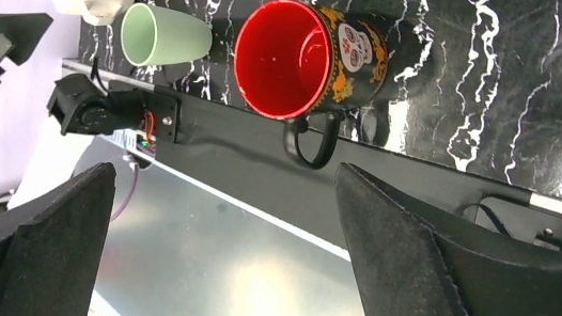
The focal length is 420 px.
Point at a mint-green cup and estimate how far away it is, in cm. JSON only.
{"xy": [158, 36], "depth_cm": 49.7}
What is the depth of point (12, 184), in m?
0.890
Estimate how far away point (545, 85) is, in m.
0.326
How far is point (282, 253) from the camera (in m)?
0.516
